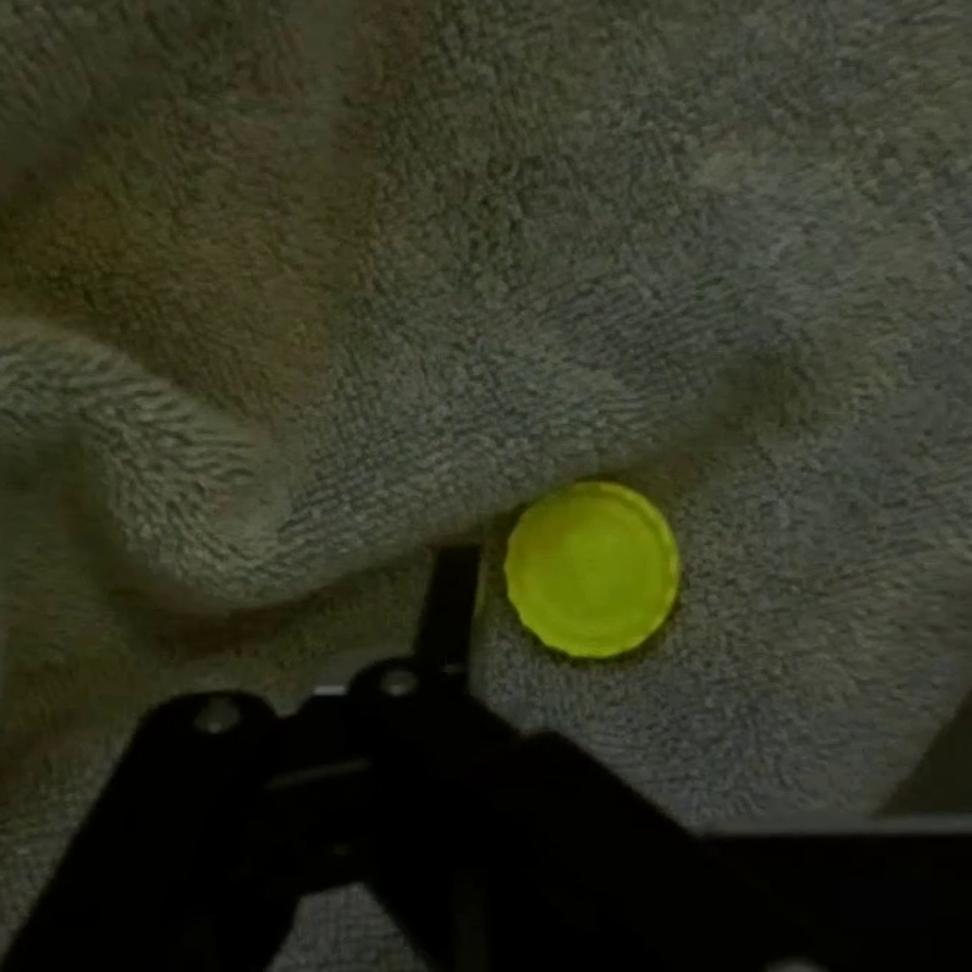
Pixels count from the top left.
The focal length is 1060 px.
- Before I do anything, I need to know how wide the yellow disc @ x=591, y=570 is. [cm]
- 3.1 centimeters
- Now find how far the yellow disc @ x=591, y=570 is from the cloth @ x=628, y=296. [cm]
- 4.7 centimeters
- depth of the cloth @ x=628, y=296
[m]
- 0.177 meters
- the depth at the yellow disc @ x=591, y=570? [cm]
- 18.4 centimeters
